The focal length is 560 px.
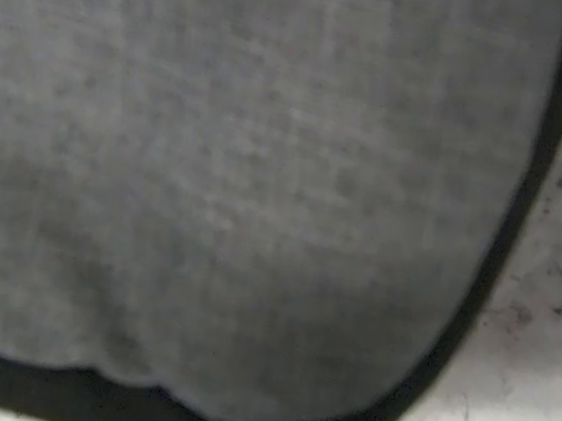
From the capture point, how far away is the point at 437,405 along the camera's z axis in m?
0.12

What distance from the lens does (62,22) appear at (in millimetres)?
71

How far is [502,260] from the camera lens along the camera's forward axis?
10.2cm

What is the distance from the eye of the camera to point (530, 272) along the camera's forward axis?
108mm

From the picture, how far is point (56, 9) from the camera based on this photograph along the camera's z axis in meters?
0.07

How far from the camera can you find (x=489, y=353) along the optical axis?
4.49 inches

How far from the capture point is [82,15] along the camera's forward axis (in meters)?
0.07

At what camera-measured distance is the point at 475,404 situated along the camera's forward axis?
0.12 m
